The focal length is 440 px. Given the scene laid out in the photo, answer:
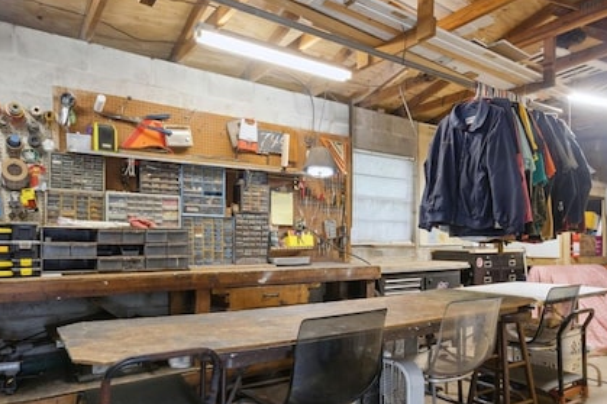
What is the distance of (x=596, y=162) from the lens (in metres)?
7.03

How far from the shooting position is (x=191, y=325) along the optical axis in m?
2.13

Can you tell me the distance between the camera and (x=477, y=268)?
192 inches

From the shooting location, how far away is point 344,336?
177cm

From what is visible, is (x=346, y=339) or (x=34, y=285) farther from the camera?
(x=34, y=285)

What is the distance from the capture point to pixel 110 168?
3611mm

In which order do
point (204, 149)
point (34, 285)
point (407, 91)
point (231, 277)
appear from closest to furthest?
point (34, 285)
point (231, 277)
point (204, 149)
point (407, 91)

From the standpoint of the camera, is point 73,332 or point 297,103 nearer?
point 73,332

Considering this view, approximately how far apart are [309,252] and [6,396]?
269 centimetres

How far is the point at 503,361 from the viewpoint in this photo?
2678 mm

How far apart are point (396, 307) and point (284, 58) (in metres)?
1.82

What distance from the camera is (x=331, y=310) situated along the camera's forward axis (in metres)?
2.53

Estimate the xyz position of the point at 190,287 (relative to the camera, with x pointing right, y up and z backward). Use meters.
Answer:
(-0.78, -0.60, -3.03)

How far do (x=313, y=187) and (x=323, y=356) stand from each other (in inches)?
114

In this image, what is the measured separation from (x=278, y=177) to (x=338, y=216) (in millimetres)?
814

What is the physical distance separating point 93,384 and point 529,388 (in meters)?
2.85

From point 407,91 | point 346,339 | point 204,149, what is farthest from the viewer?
point 407,91

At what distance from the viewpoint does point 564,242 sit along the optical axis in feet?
19.3

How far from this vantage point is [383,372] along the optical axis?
2.28 meters

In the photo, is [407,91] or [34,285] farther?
[407,91]

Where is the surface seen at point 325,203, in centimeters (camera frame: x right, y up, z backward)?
(24, -3, -463)

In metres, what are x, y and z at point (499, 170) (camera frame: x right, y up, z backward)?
(1.26, 0.20, -2.80)

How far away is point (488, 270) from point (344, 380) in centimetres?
379
